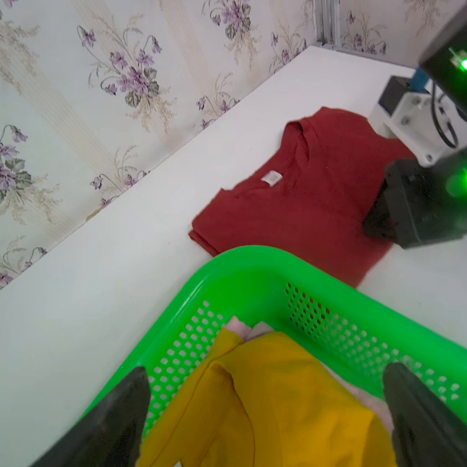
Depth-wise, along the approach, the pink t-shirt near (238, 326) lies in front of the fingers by 13.0 centimeters.
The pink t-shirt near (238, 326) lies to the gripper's left.
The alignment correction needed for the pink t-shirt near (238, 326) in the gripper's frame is 3.0 centimeters to the left and 11.6 centimeters down.
